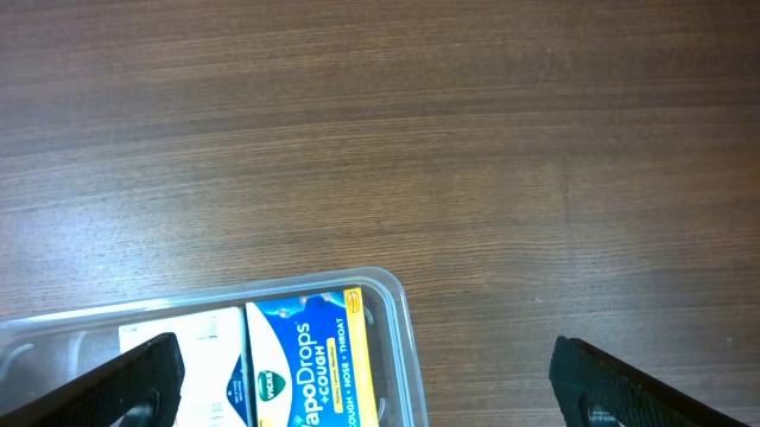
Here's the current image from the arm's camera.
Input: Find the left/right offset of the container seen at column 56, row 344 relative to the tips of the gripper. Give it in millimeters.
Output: left: 246 millimeters
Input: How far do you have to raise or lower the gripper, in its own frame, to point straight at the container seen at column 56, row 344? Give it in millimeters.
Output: down: 142 millimeters
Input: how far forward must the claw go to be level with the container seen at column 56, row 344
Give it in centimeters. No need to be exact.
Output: about 15 centimeters
